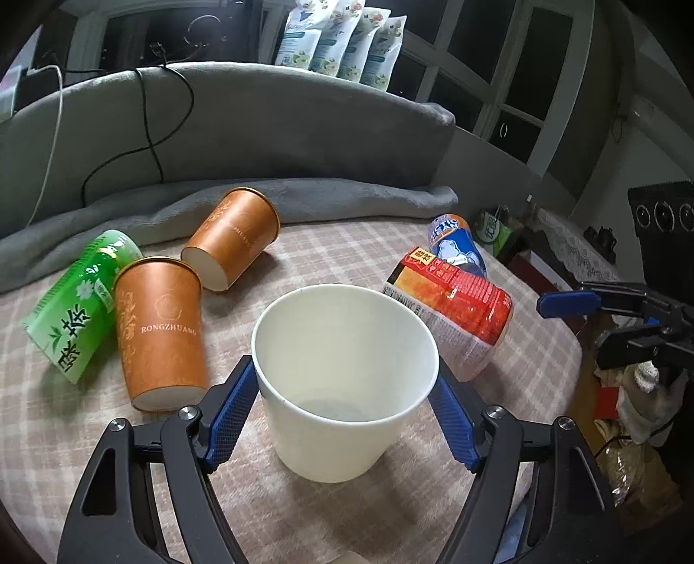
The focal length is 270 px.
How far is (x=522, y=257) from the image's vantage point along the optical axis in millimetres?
668

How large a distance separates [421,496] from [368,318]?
131 millimetres

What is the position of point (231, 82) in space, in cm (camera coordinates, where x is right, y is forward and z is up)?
(-12.4, 21.2, 23.0)

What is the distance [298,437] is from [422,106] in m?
0.505

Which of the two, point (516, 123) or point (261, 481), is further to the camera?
point (516, 123)

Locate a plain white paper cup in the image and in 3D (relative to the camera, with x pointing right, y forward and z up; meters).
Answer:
(343, 382), at (0.001, 0.154, -0.056)

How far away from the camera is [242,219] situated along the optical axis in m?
0.218

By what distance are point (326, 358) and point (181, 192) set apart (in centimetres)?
26.1

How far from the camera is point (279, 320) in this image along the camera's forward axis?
11.9cm

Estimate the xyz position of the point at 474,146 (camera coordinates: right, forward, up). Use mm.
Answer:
(303, 496, 327)

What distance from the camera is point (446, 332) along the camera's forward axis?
0.177m

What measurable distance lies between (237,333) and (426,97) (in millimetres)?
1566

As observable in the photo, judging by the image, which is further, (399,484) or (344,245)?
(344,245)

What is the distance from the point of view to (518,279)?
0.394 metres

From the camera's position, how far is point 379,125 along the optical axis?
35.6cm

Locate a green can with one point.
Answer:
(78, 304)

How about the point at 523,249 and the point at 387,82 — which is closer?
the point at 387,82

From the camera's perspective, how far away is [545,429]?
0.060 m

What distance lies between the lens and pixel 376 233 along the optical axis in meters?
0.380
